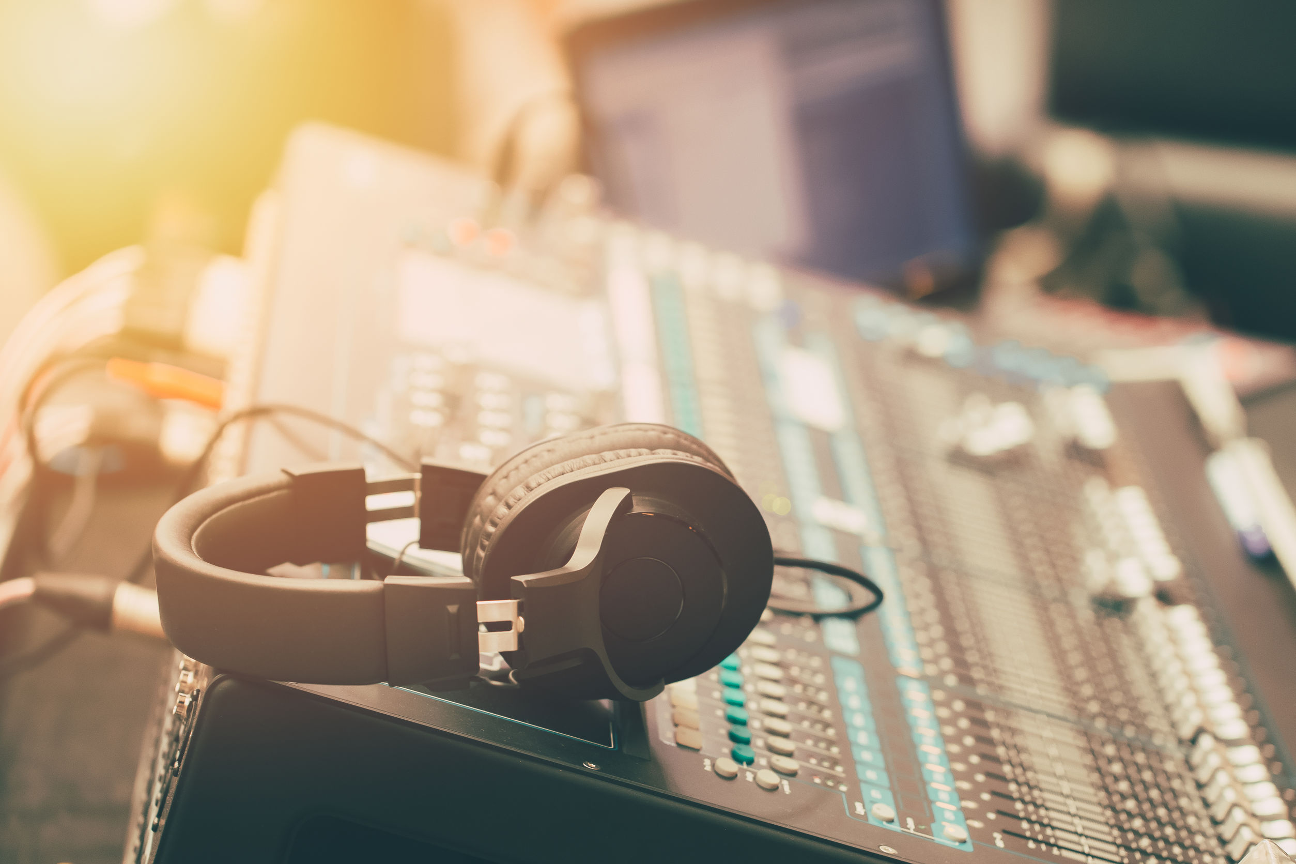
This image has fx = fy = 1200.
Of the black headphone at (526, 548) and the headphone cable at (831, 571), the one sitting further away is the headphone cable.
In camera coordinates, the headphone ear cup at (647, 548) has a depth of 355 millimetres.
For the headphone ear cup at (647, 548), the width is 84 millimetres.
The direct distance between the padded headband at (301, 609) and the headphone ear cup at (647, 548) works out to 99 millimetres.
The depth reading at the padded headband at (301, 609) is 323 millimetres.
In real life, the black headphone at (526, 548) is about 179 millimetres long.
